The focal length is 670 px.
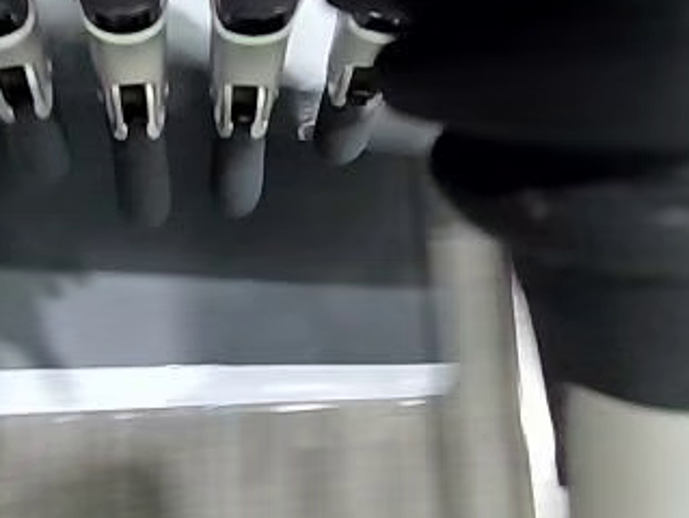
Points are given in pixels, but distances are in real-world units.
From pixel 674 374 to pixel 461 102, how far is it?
1.56 inches

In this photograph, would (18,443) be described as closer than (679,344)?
No

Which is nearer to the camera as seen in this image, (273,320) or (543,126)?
(543,126)

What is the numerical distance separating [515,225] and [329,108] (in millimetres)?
100

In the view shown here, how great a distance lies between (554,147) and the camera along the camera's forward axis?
0.057 meters

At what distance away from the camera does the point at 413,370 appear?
25.33 inches

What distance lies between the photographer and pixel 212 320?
0.533 meters

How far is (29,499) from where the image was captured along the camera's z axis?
0.545 meters

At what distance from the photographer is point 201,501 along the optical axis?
0.643 meters

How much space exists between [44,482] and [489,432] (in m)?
0.571

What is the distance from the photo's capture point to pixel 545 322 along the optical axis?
83 mm

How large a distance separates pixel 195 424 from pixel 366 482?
227mm

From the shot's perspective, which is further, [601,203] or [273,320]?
[273,320]

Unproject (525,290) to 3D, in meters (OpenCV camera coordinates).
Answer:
(0.020, 0.004, 0.081)

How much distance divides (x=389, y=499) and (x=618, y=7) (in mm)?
798

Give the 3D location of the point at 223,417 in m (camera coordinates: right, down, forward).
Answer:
(-0.125, 0.165, 0.680)

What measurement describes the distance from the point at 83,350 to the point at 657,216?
47.2 cm

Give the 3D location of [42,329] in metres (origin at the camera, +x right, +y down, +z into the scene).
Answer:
(-0.217, 0.050, 0.457)

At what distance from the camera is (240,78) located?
15.2cm

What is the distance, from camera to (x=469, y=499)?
86.2cm

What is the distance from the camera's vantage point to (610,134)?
0.052 metres
